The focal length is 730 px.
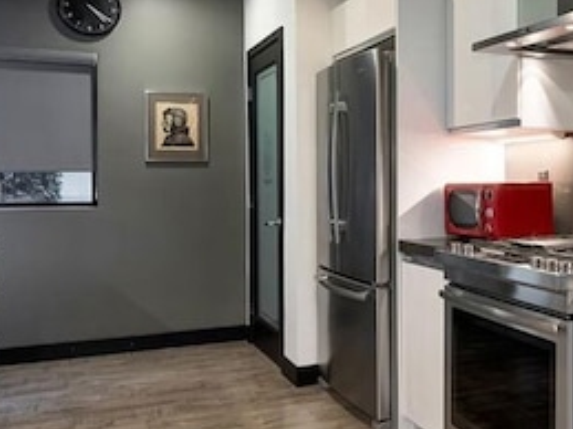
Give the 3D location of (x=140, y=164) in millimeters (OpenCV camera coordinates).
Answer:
(-944, -347, 5323)

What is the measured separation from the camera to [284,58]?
173 inches

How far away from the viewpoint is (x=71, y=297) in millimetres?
5223

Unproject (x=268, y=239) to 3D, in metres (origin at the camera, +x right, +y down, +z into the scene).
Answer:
(-0.09, 0.16, 4.99)

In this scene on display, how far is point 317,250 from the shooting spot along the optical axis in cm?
415

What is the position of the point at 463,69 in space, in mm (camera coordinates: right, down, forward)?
(772, -635, 3106)

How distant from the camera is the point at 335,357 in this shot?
391 cm

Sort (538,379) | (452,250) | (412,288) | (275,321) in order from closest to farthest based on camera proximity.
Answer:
(538,379) < (452,250) < (412,288) < (275,321)

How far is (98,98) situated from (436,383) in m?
3.24

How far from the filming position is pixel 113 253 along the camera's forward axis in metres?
5.29

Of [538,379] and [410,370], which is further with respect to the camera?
[410,370]

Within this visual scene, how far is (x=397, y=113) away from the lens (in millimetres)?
3298

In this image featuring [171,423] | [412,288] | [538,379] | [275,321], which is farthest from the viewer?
[275,321]

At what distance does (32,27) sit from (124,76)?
61 centimetres

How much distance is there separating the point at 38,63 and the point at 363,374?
3055 millimetres

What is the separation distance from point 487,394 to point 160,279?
10.8 feet

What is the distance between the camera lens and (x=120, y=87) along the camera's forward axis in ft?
17.2

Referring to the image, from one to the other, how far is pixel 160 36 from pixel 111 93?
0.51m

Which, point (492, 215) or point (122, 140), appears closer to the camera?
point (492, 215)

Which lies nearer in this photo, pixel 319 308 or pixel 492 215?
pixel 492 215

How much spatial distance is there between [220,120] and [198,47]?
20.6 inches

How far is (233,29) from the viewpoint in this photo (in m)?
5.38

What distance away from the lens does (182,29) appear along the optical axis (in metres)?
5.30
